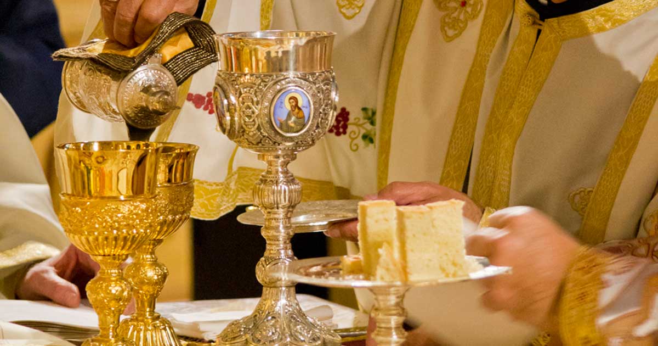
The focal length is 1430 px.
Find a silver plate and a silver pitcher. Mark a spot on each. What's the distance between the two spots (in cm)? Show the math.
Silver plate: at (335, 279), depth: about 118.6 cm
Silver pitcher: at (122, 93), depth: about 147.2 cm
Difference across the image: about 27.7 cm
Depth difference = 147.2 - 118.6 = 28.6 cm
Distance = sqrt(difference across the image^2 + depth difference^2) = sqrt(27.7^2 + 28.6^2) = 39.8 cm
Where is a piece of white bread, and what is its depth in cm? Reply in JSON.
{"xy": [411, 240], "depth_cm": 119.7}
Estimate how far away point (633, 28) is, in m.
1.754
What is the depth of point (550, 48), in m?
1.828
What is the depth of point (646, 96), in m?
1.697
